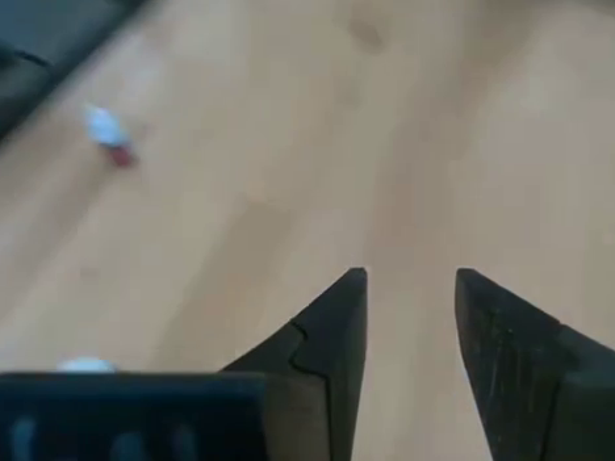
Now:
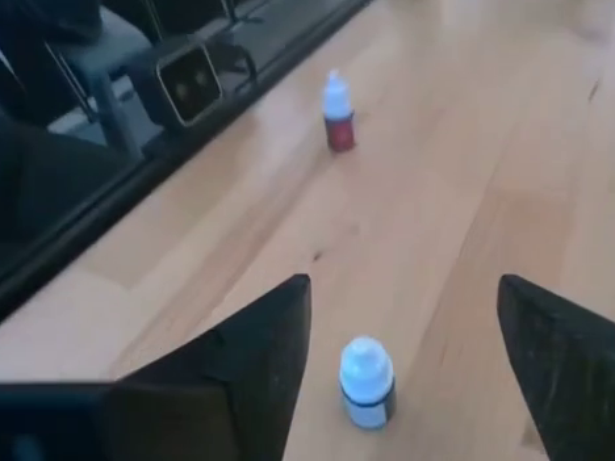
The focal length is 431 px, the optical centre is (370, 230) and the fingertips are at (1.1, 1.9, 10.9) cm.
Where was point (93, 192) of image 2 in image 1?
out of view
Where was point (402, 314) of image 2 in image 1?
[140, 331]
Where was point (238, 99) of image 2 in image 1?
[10, 109]
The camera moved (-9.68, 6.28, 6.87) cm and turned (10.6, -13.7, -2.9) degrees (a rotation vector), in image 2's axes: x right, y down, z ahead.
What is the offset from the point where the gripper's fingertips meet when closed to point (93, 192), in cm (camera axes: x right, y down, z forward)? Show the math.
In image 1: out of view, so can't triangulate
Depth ≈ 24.2 cm
Right of the camera ≈ -15.7 cm
Down from the camera ≈ -2.2 cm
Offset = (right, down, depth) - fingertips = (-15.7, -2.2, 24.2) - (1.1, 1.9, 10.9) = (-16.8, -4.1, 13.3) cm
Between the fingers? no
